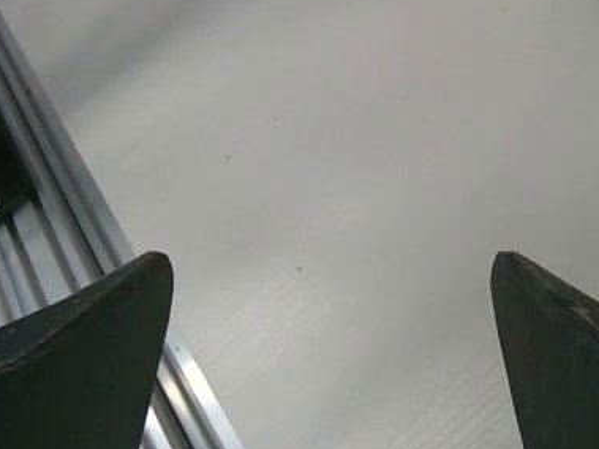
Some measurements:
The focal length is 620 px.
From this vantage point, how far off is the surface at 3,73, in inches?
26.6 in
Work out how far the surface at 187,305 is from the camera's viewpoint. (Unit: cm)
45.8 cm
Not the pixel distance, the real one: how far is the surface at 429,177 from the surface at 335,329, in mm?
119 mm
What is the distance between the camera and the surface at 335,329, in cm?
40.3 cm
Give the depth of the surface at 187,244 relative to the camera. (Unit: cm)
48.1 cm
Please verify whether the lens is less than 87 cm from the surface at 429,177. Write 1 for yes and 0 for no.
1
